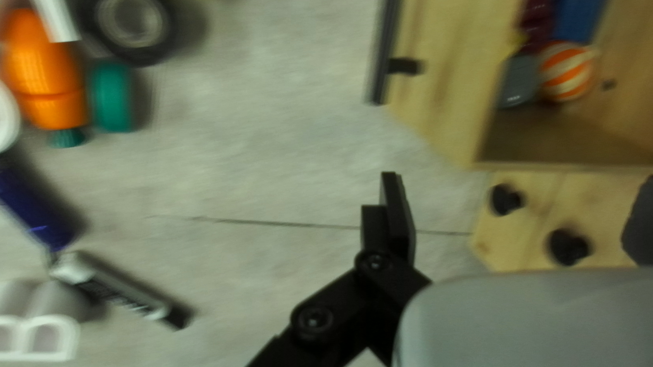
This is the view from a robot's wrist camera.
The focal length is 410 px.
Depth of the marker at x=126, y=292 minus depth of the drawer at x=440, y=60 in mm? Roughly is fine. Digits only.
Answer:
115
With the black handle at x=382, y=43 as zero, what's the depth of the striped ball at x=567, y=71 in mm? Roughly is fine. Digits only.
Answer:
71
Which is farther out, pixel x=563, y=304 or the blue block at x=581, y=12?
Answer:
blue block at x=581, y=12
From the striped ball at x=567, y=71, how far is pixel x=164, y=244 in mm? Roughly is fine. Digits only.
Answer:
362
Need to know if pixel x=145, y=104 is further from the camera than pixel x=323, y=293. Answer yes or no.
Answer:
Yes
closest to cam between pixel x=332, y=297 and pixel x=516, y=94?
Answer:
pixel x=332, y=297
